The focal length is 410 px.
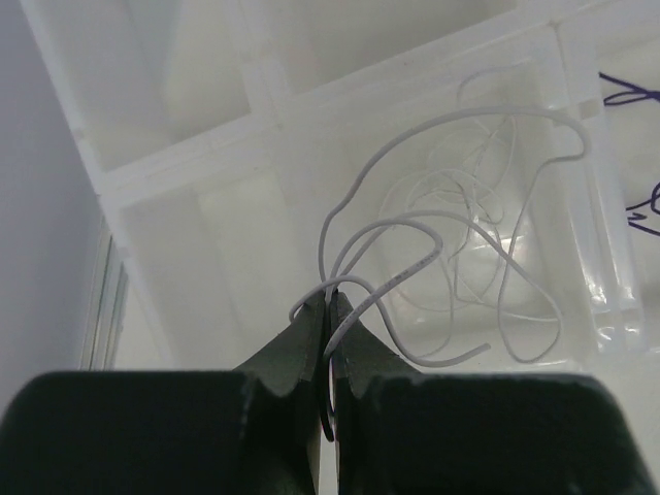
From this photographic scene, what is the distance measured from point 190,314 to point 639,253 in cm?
27.3

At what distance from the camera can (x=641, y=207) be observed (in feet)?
0.73

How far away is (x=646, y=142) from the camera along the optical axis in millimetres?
214

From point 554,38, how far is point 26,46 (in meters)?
0.31

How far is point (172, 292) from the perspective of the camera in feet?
0.82

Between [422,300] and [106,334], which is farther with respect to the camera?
[106,334]

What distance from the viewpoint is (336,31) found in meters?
0.24

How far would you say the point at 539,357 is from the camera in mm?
249

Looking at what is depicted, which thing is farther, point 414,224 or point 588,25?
point 414,224

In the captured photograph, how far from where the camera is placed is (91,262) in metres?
0.38

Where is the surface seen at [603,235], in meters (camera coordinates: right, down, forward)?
(0.116, -0.010, 0.167)

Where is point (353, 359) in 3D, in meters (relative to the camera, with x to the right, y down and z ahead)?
(0.006, 0.021, 0.085)

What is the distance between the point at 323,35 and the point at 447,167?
109mm

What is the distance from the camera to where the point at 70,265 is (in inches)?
14.48

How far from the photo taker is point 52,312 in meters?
0.37

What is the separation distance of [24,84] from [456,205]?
294mm

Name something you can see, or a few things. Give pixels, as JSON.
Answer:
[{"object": "pale grey wire", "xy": [413, 222]}]

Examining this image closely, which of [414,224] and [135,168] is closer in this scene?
[135,168]
